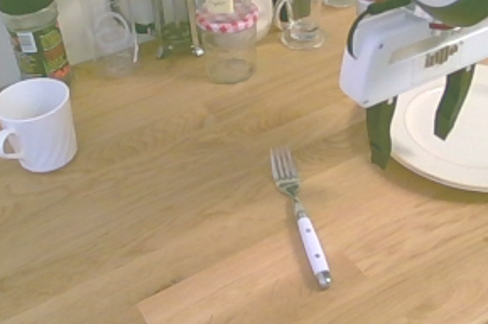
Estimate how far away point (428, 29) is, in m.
0.60
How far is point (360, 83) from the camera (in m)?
0.59
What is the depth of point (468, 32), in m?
0.64
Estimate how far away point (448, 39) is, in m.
0.63
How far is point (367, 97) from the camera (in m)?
0.60
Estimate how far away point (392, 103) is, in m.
0.64
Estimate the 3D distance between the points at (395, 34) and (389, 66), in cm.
3.2
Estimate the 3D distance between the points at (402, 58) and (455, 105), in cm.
13.0
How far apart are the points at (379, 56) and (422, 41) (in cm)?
5.5
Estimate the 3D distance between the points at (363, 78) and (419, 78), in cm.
7.3
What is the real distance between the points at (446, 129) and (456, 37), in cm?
12.5
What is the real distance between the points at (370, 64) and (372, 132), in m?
0.12
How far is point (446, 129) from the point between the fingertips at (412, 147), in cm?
4.3
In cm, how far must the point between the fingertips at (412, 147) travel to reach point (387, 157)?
4.9
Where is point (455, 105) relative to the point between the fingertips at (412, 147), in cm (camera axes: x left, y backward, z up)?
-4.2, 1.5, 4.5
